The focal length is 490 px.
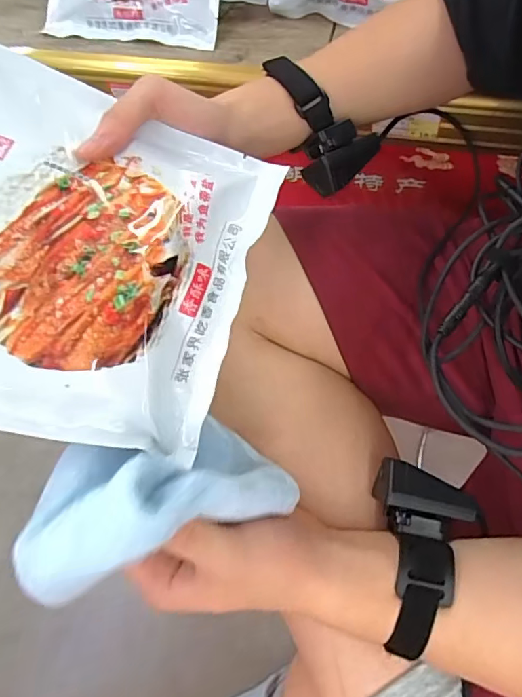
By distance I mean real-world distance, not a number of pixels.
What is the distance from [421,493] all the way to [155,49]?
509 millimetres

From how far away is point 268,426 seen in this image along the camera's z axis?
1.277 ft

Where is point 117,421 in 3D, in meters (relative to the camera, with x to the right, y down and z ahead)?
(-0.071, 0.032, 0.304)

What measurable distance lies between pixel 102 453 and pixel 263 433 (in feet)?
0.39

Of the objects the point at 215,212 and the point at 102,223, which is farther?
the point at 215,212

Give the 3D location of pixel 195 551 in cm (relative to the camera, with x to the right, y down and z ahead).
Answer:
(-2.7, 9.7, 29.4)

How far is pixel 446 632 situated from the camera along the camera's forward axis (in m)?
0.32

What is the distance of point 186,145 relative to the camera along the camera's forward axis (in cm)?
32.2

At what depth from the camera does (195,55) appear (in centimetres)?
51.1

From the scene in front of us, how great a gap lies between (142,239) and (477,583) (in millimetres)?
290

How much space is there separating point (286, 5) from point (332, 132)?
267mm

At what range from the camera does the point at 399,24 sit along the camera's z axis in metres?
0.35

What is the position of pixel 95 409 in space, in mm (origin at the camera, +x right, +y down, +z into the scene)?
(-82, 25, 300)

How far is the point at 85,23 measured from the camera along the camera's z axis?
1.774ft

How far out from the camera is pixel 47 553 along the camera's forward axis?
0.27 m

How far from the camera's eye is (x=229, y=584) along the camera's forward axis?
0.988 ft

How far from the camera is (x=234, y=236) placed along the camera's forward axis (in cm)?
33.3

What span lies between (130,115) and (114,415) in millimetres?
172

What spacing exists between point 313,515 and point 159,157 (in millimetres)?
260
